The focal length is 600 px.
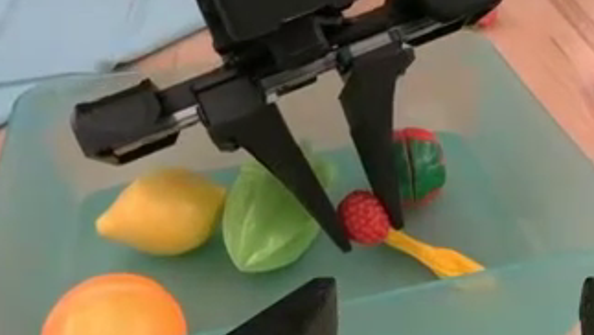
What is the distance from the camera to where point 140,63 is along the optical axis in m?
0.487

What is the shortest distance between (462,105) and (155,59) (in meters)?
0.246

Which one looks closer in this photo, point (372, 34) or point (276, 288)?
point (372, 34)

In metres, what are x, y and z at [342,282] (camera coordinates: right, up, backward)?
(0.024, -0.057, -0.293)

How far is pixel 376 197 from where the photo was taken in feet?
0.879

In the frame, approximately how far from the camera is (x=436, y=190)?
315 mm

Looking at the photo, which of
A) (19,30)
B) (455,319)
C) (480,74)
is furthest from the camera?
(19,30)

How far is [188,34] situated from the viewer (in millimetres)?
519

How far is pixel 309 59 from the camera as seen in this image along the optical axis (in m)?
0.250

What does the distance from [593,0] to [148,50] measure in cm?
39.7

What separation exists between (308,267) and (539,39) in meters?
0.303

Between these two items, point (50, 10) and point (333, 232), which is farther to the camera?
point (50, 10)

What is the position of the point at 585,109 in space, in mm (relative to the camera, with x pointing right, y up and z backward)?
(202, 41, -391)

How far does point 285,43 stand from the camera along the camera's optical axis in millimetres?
243

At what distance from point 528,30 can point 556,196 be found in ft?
0.835

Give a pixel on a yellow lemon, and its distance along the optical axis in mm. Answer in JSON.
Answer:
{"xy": [166, 208], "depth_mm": 299}

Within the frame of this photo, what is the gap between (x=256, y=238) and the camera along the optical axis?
0.286m

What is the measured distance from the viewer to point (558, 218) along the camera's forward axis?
0.282m

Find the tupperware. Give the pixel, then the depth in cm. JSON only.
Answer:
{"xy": [587, 214], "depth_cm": 25.7}
